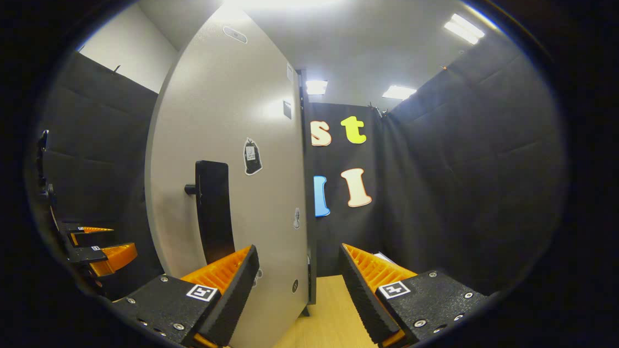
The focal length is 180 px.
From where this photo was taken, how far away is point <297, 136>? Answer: 400 millimeters
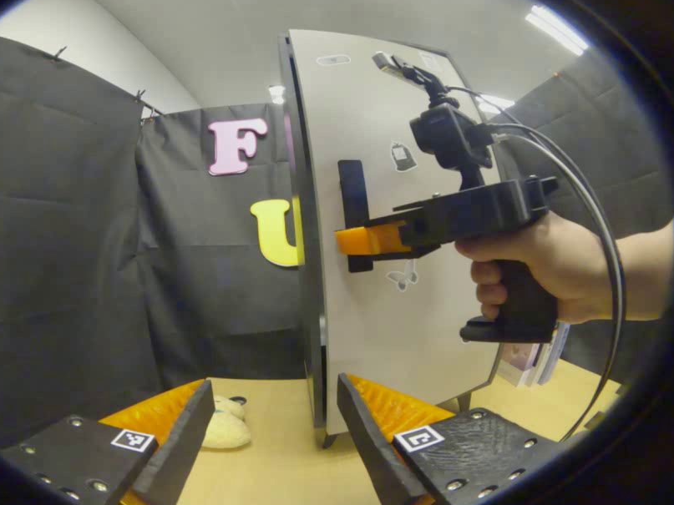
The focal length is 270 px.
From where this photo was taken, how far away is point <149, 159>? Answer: 928 millimeters
